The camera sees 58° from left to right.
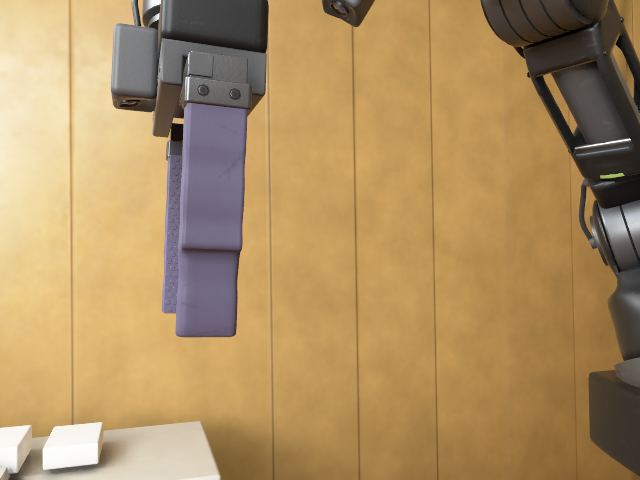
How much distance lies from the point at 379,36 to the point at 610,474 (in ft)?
6.692

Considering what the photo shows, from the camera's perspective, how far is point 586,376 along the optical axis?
2394mm

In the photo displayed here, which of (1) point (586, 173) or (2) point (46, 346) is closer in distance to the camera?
(1) point (586, 173)

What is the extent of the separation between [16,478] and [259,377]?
84.0cm

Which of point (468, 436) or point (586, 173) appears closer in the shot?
point (586, 173)

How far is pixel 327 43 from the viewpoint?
82.03 inches

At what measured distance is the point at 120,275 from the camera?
1855 mm

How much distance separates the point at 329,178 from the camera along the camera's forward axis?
207.5 centimetres

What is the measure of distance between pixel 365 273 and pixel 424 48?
89.6 centimetres

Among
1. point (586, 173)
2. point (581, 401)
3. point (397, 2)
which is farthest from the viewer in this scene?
point (581, 401)

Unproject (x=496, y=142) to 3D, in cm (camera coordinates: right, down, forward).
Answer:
(70.5, -39.0, 228.8)

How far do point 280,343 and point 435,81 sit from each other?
1.155 metres

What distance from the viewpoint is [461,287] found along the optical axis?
222.7 cm

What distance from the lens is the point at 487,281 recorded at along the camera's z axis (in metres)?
2.262

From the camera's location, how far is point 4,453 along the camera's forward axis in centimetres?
128.3

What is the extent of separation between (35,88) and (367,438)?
163.4 cm

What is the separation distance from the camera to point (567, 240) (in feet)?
7.808

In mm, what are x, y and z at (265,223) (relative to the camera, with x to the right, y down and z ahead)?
(-190, -58, 2001)

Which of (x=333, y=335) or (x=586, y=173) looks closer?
(x=586, y=173)

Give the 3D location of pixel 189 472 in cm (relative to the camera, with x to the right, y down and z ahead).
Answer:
(-30.0, 53.4, 131.5)

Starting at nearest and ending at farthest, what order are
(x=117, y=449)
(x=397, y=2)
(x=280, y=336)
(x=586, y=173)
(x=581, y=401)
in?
1. (x=586, y=173)
2. (x=117, y=449)
3. (x=280, y=336)
4. (x=397, y=2)
5. (x=581, y=401)

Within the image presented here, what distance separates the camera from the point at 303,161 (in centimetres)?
204.7

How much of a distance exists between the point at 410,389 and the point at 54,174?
1.448 metres
